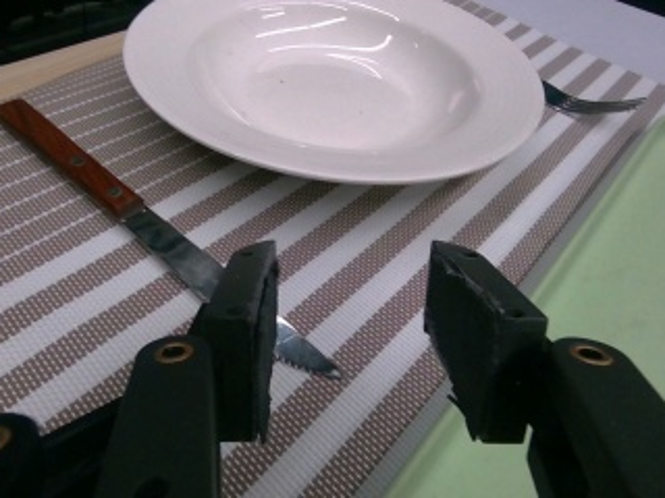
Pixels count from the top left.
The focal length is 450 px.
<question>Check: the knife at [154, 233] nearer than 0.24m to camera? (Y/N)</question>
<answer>Y</answer>
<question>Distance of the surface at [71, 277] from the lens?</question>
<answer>0.163m</answer>
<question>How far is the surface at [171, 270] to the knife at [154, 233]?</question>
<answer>0.018m</answer>
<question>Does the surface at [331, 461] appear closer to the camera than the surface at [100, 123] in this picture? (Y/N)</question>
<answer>Y</answer>
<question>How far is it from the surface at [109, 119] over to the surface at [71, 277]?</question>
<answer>0.101m</answer>
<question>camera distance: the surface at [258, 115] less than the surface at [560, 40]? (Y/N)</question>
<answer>Y</answer>
